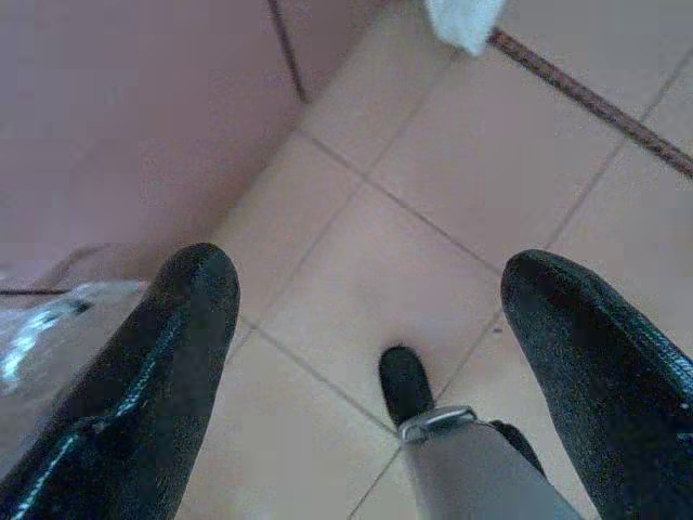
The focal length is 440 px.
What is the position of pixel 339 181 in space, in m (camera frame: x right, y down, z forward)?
(-0.017, -0.121, 0.687)

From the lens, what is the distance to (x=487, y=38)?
2.238 ft

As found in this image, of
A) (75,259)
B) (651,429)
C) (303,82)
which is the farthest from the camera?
(303,82)

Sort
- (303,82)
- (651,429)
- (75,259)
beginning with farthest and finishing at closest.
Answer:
(303,82) > (75,259) > (651,429)

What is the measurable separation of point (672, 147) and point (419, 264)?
0.42 metres

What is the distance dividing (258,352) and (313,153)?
0.32 m

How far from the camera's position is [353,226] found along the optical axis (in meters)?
0.68

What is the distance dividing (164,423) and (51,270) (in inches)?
15.36

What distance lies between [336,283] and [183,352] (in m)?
0.61

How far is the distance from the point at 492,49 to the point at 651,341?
723 millimetres

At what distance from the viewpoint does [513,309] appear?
0.326ft

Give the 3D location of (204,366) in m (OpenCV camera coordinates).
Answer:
(-0.026, 0.019, 0.078)

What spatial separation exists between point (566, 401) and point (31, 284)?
16.54 inches

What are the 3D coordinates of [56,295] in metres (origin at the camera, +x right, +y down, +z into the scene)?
(-0.265, 0.033, 0.397)

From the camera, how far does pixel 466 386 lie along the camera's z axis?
2.162 feet

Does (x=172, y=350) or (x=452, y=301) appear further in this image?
(x=452, y=301)

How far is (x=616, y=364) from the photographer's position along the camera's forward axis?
0.07 meters

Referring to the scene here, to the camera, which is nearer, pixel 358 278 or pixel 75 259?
pixel 75 259

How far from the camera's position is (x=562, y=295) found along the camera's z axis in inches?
3.18

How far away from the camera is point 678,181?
2.148 ft

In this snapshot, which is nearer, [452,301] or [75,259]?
[75,259]

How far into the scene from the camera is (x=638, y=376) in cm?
6.2

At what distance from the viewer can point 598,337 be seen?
0.229 ft
